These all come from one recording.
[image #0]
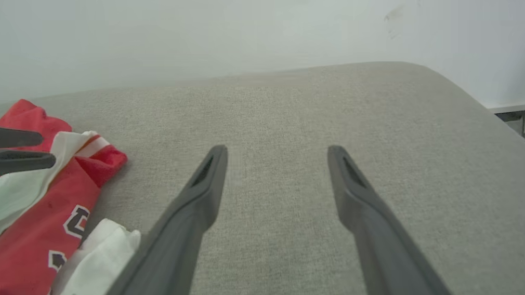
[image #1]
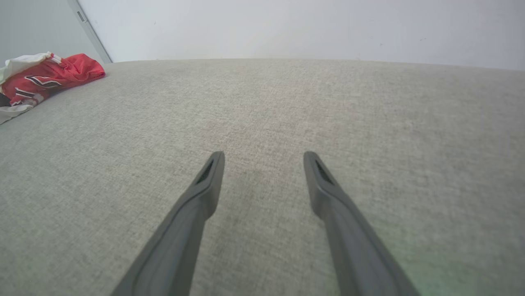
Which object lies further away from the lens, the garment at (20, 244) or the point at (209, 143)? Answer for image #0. the point at (209, 143)
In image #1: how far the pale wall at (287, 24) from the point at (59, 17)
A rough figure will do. approx. 31 inches
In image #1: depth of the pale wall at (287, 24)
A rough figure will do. approx. 17 inches
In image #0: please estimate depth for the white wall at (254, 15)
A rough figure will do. approx. 21 inches
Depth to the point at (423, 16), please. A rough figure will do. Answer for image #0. approx. 21 inches
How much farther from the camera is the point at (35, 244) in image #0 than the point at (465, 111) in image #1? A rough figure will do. 1 inch
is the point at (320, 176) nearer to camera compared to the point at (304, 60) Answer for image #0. yes
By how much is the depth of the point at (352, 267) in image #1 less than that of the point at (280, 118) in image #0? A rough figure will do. 10 inches
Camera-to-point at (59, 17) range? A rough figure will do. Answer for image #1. approx. 25 inches
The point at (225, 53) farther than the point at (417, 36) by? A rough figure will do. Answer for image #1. approx. 8 inches
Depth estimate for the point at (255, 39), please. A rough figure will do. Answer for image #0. approx. 22 inches
